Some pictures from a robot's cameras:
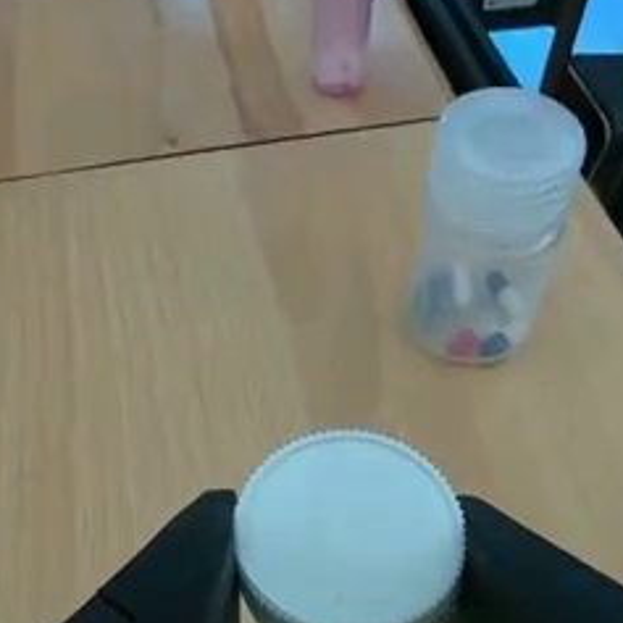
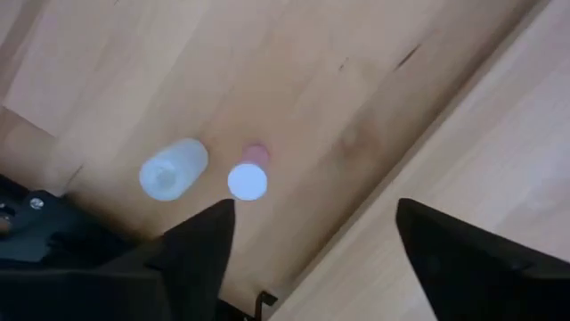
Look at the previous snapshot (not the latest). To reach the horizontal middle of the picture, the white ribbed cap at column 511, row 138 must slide left.
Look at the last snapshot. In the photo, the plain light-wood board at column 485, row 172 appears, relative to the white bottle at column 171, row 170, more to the right.
